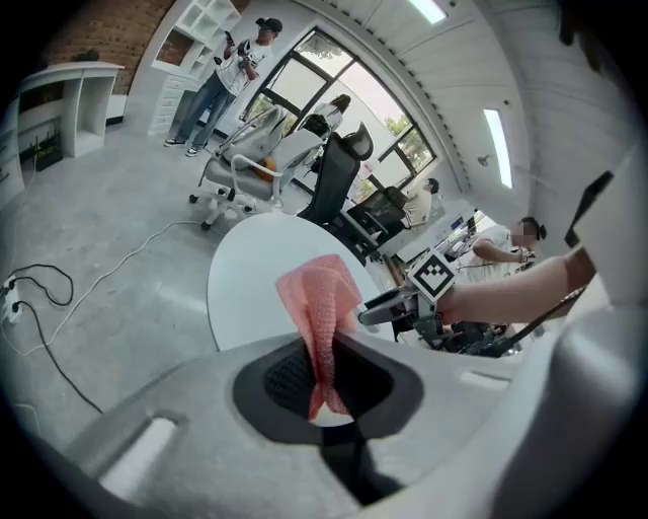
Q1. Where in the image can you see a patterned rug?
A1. No patterned rug visible

Q2. Let me know the depth of the surface at x=298, y=156.
A2. 84.2 centimetres

Q3. Locate a pink cloth with one point.
A3. x=322, y=304

Q4. what is distance of the table located at x=254, y=275 to the camera
A4. 23.9 centimetres

